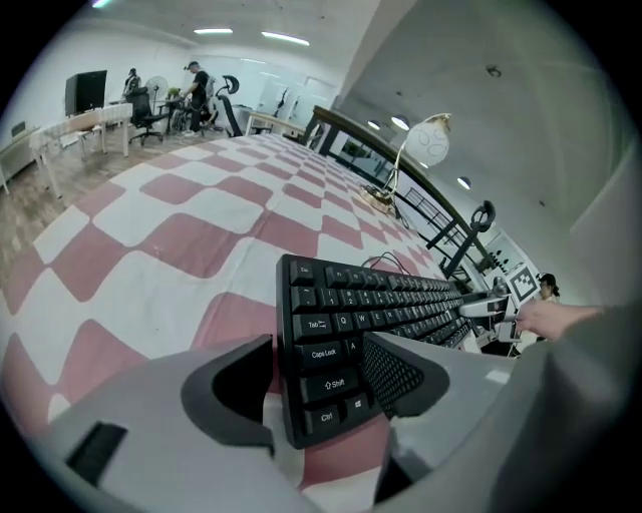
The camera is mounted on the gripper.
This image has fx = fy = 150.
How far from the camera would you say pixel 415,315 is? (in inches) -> It's roughly 6.0in from the lens.
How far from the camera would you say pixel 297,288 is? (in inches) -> It's roughly 4.1in from the lens.
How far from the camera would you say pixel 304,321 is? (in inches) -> It's roughly 3.7in from the lens.
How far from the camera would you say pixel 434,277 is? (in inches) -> It's roughly 14.6in from the lens.
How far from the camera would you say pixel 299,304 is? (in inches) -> It's roughly 3.9in from the lens.
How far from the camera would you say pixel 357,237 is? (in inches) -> It's roughly 11.2in from the lens.
